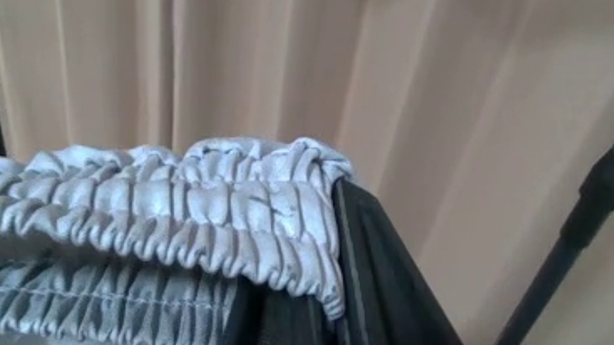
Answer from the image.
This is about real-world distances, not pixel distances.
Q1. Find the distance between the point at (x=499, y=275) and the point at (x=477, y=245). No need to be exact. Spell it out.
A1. Eight centimetres.

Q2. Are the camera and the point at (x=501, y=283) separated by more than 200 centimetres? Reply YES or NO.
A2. NO.

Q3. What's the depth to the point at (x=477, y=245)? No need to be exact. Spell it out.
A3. Eighty-seven centimetres.

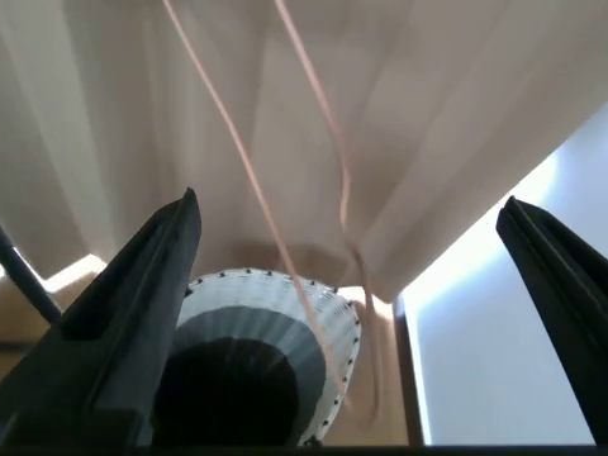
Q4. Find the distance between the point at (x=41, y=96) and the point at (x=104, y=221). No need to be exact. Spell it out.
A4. Thirty-six centimetres.

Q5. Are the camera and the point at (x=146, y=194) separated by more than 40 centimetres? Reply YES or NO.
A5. YES.

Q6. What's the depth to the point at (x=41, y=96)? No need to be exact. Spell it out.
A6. Sixty centimetres.

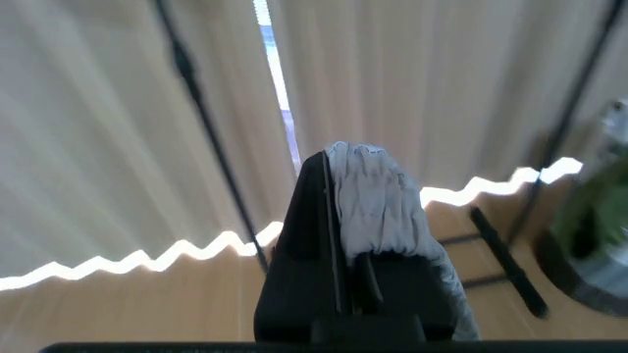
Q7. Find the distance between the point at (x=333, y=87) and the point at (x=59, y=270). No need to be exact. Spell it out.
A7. One hundred twenty-four centimetres.

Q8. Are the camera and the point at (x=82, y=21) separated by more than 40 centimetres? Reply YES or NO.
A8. YES.

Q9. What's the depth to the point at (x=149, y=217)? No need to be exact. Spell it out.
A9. One hundred eight centimetres.

